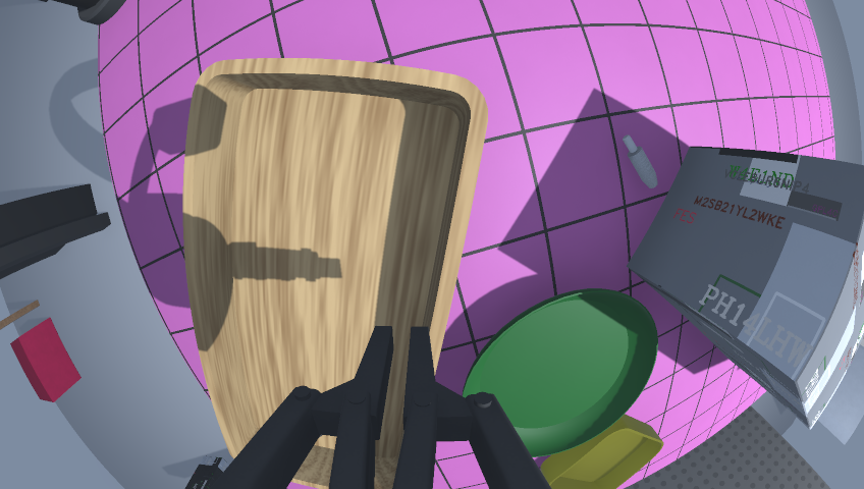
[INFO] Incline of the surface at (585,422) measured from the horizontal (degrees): 45
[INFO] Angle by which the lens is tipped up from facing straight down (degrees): 16
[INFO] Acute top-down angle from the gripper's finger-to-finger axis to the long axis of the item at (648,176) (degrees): 47
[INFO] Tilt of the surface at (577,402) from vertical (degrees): 90
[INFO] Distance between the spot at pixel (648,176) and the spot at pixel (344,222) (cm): 18.0
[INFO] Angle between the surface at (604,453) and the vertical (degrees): 90
